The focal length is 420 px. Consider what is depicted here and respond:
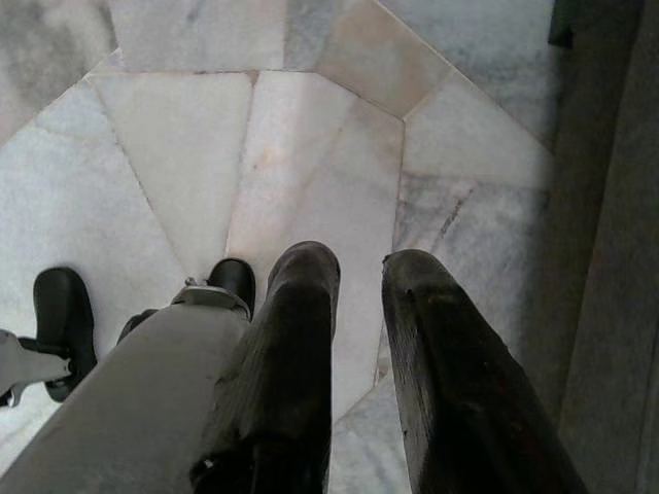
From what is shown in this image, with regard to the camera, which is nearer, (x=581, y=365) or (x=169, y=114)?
(x=581, y=365)

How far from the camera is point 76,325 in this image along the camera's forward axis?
1.945 feet

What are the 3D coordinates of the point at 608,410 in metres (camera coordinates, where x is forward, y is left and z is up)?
(0.380, -0.263, -0.156)

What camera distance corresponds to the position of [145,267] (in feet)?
2.033

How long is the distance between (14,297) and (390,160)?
0.603m

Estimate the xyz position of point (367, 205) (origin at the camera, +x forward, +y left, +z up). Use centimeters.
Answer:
(64.3, -6.3, 5.9)

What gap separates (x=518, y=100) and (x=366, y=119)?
0.247 metres

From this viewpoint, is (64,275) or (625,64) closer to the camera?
(625,64)

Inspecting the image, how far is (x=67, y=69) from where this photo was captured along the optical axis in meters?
0.586

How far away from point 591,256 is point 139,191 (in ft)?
1.961

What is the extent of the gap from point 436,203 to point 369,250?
0.130m

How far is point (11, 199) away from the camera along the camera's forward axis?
0.606 m

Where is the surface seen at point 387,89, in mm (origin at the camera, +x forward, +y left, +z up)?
(629, -94, 236)

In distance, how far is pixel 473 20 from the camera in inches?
24.79

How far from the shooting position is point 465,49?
0.633m

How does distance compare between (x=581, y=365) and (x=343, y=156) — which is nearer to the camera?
(x=581, y=365)

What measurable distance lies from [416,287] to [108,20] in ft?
2.271

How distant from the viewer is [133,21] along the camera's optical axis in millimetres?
591

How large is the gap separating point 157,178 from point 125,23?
225mm

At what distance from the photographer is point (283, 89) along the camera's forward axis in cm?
61.4

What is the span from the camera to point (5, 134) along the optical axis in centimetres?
58.7
